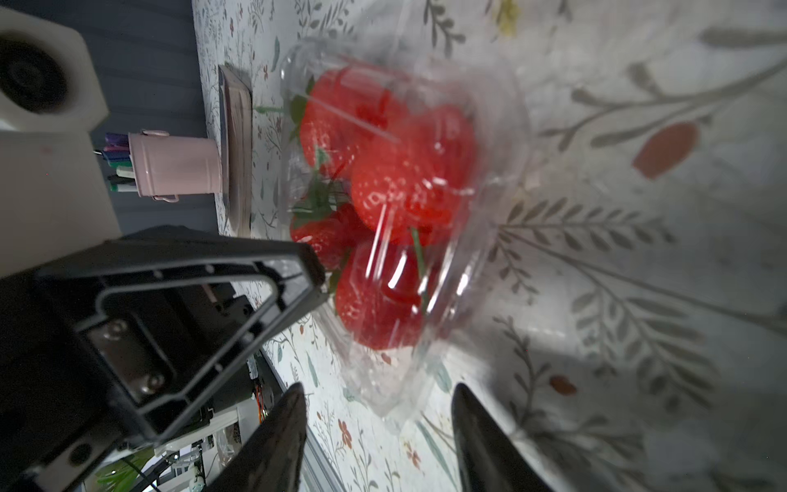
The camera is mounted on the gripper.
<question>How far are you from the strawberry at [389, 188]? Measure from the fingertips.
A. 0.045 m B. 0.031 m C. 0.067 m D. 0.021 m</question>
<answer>C</answer>
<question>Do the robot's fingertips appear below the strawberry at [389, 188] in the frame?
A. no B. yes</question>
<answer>B</answer>
